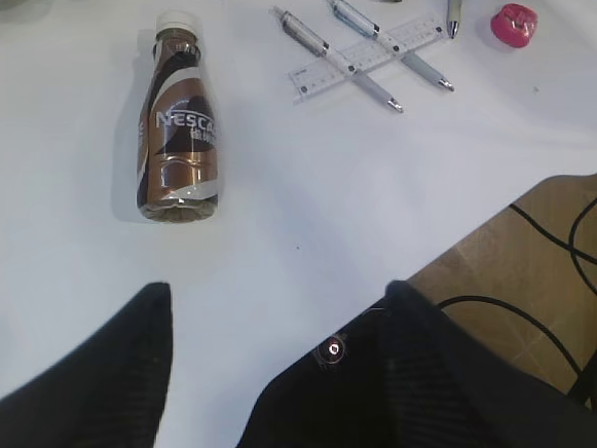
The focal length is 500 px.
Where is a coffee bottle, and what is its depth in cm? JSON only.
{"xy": [178, 168], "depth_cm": 34.8}
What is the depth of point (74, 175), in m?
0.39
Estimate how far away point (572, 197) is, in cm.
124.2
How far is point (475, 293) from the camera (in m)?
1.14
